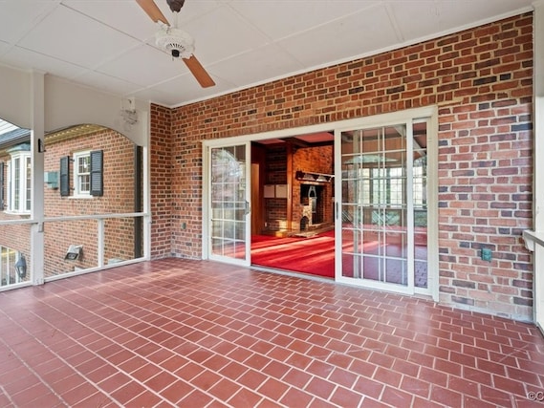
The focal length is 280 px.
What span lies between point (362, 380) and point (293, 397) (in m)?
0.48

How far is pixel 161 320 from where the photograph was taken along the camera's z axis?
9.09 feet

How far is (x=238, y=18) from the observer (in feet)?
9.11

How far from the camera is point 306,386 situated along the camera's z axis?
1.76m

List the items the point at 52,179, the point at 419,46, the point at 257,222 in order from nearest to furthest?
the point at 419,46 → the point at 52,179 → the point at 257,222

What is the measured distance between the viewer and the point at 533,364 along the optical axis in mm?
1934

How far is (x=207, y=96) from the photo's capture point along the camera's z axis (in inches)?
200

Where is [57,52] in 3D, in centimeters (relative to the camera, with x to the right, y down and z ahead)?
(-255, -181, 346)

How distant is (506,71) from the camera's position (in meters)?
2.66

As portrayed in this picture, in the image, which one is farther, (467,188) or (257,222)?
(257,222)

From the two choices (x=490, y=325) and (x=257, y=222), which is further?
(x=257, y=222)

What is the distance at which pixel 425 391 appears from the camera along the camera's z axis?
5.56ft

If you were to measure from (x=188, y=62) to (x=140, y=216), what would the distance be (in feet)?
12.4

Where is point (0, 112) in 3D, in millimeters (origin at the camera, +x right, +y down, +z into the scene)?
(-3413, -1156, 3677)

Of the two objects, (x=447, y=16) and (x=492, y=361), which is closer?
(x=492, y=361)

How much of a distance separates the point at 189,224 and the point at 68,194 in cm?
317

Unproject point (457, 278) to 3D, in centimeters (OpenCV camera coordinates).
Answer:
(196, 79, 292)

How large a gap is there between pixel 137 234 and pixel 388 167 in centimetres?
456

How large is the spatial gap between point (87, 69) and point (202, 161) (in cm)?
212

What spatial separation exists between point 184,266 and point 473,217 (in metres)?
4.23

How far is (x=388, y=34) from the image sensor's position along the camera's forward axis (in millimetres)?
3014

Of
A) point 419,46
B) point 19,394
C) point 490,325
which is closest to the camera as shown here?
point 19,394

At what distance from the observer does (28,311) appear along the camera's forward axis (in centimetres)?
303
